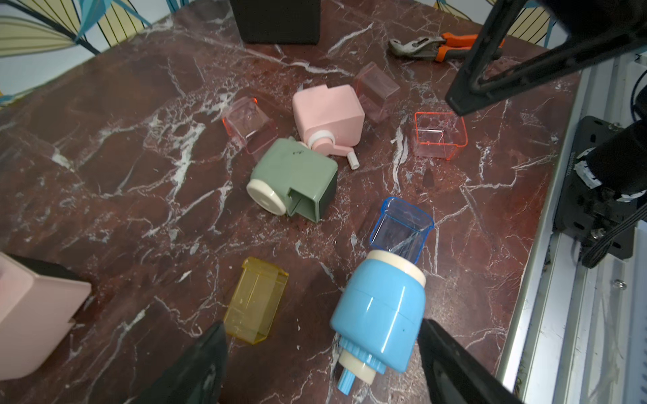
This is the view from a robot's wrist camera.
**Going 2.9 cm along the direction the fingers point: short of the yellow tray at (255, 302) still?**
yes

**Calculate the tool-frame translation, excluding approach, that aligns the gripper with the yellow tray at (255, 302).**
left by 5.7 cm / down by 6.9 cm

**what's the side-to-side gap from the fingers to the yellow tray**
left by 5.7 cm

